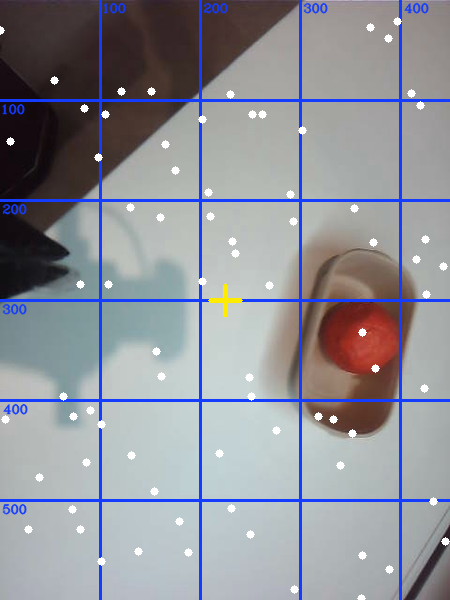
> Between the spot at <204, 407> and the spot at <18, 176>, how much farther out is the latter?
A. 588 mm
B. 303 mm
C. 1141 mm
A. 588 mm
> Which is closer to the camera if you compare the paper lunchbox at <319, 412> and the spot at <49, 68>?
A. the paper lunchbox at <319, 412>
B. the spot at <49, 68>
A. the paper lunchbox at <319, 412>
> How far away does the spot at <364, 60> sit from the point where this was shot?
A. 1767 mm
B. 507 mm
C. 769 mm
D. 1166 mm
B. 507 mm
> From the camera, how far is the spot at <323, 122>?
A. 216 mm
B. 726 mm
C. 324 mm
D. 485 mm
D. 485 mm
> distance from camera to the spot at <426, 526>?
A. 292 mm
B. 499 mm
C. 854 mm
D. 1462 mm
B. 499 mm
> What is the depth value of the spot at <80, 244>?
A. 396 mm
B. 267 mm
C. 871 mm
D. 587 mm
A. 396 mm
